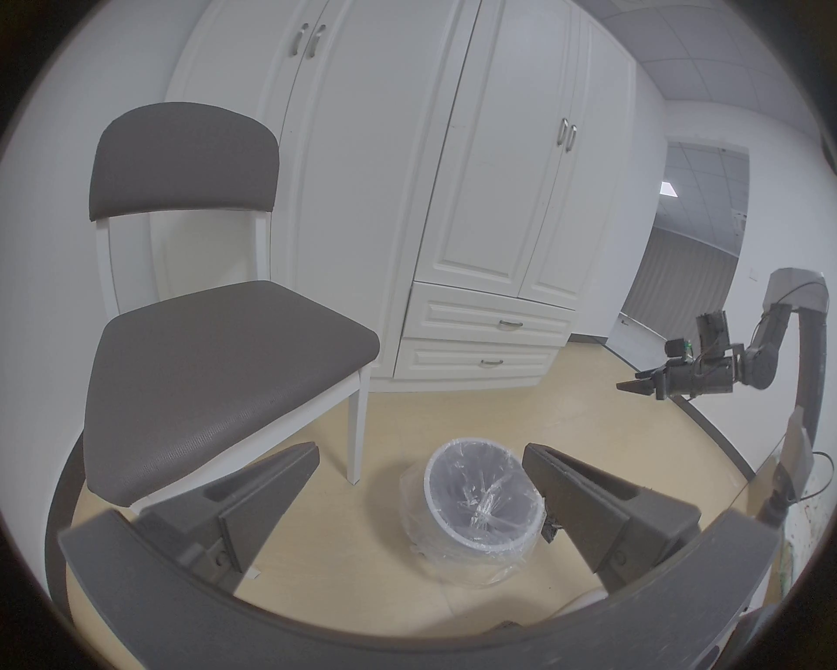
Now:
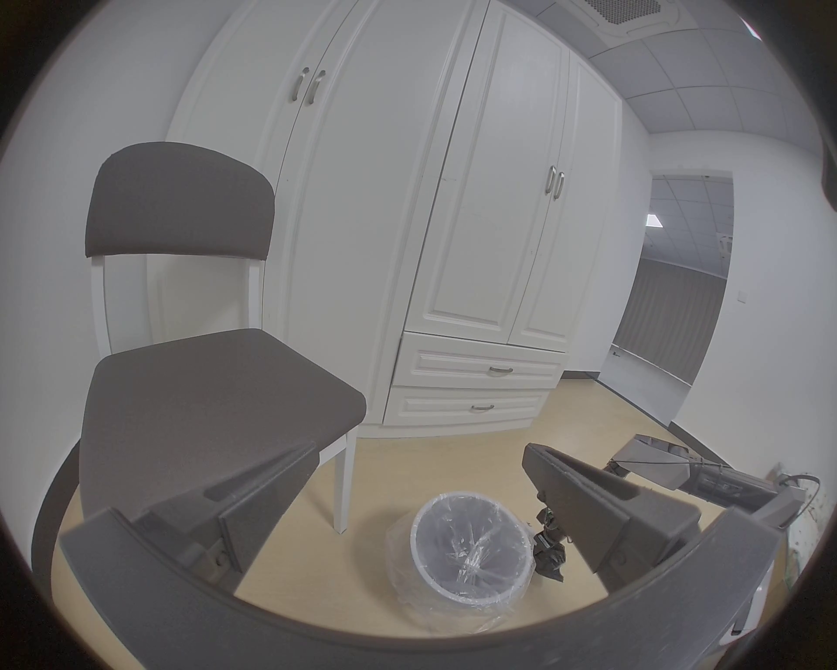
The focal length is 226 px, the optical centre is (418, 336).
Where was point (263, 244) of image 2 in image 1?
[269, 195]
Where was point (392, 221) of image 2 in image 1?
[400, 168]
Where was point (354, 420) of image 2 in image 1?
[367, 357]
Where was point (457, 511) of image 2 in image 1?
[469, 457]
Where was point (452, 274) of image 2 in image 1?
[462, 222]
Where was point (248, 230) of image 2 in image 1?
[254, 181]
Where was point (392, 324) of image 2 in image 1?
[402, 274]
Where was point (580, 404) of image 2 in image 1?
[588, 367]
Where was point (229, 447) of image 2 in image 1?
[240, 380]
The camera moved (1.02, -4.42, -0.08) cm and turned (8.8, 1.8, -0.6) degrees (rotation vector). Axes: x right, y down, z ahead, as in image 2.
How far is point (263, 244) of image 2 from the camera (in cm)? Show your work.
In image 1: (269, 195)
Lens distortion: too large to triangulate
Depth ≈ 42.3 cm
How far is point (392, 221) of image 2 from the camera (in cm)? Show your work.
In image 1: (400, 168)
Lens distortion: too large to triangulate
Depth ≈ 54.6 cm
